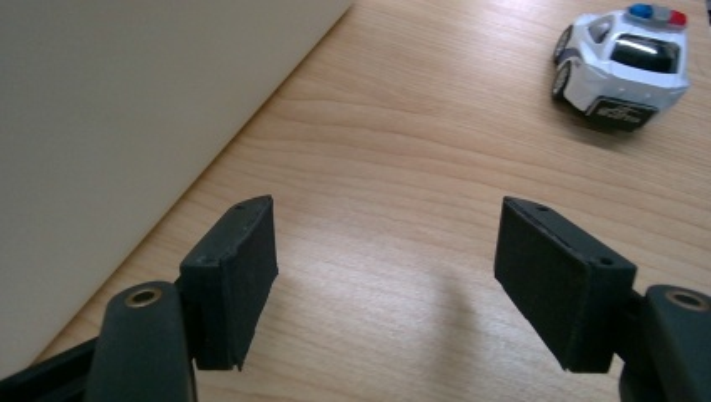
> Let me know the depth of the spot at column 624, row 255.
12.8 centimeters
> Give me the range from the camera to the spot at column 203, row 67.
11.5 centimeters
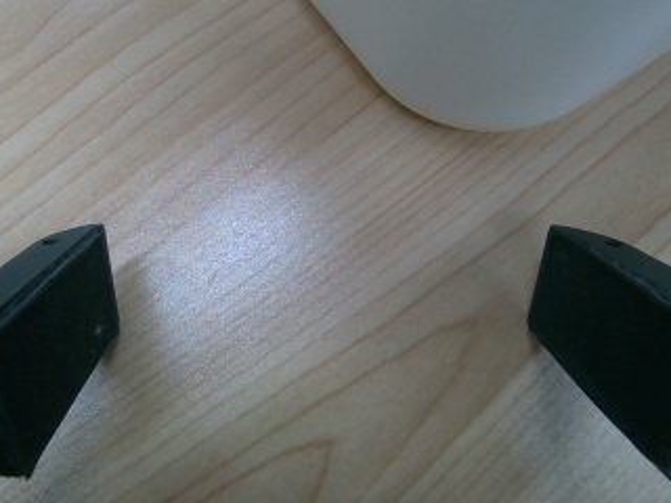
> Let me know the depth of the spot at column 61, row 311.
6.9 centimeters
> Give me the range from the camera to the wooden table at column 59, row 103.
11.0 centimeters
